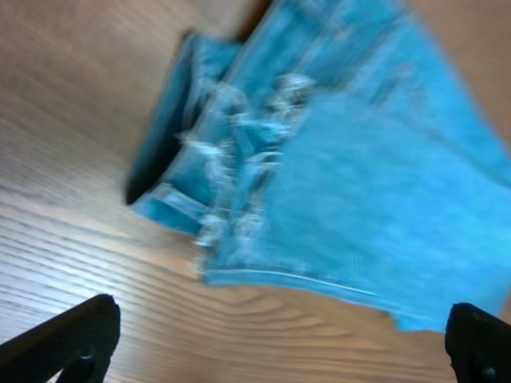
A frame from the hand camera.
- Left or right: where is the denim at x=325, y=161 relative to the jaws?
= right
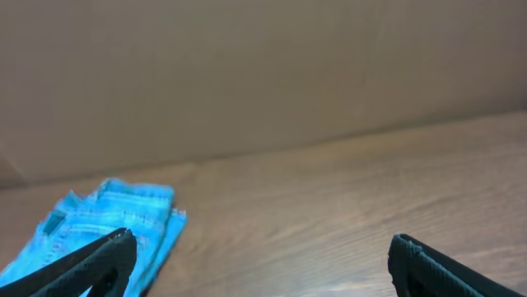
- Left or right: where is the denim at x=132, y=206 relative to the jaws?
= left
